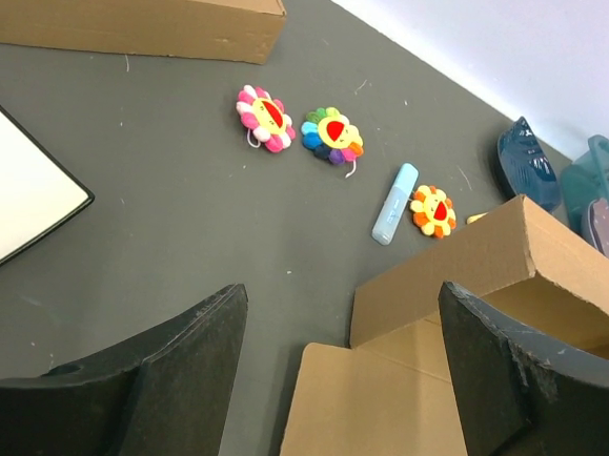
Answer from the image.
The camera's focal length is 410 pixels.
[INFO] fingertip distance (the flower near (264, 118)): 0.280 meters
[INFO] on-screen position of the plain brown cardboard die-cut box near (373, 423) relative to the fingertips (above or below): below
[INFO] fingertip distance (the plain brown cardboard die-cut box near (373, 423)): 0.250 meters
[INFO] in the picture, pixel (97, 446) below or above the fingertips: below
